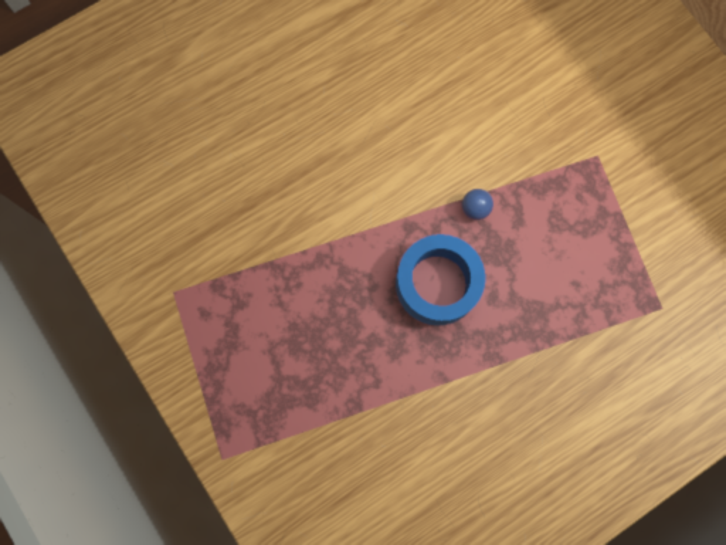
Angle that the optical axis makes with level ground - 78 deg
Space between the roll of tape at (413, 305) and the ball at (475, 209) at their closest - 4.1 centimetres
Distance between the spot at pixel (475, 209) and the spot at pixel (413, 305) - 15.8 centimetres
